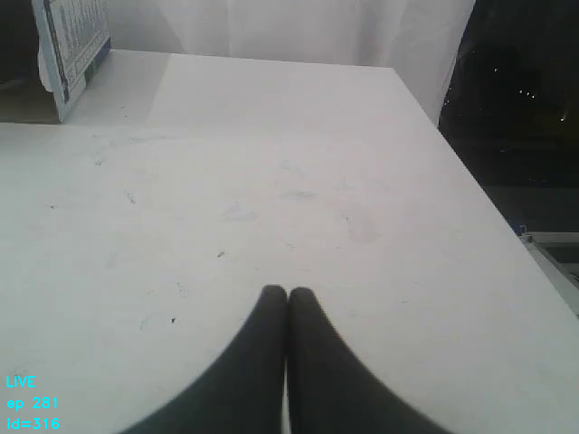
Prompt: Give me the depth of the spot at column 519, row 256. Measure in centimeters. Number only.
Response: 36.4

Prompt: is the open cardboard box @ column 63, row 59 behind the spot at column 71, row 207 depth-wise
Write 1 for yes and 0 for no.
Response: 1

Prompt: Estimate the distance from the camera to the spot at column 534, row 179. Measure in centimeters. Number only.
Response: 143.3

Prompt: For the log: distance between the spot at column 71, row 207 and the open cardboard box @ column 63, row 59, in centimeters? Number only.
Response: 21.1

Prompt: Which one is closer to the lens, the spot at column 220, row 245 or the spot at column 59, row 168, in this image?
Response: spot at column 220, row 245

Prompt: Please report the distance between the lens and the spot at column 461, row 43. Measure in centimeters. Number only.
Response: 77.7

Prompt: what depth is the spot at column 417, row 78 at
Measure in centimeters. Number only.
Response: 78.7

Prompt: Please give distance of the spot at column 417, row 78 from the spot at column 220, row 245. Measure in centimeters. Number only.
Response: 57.3

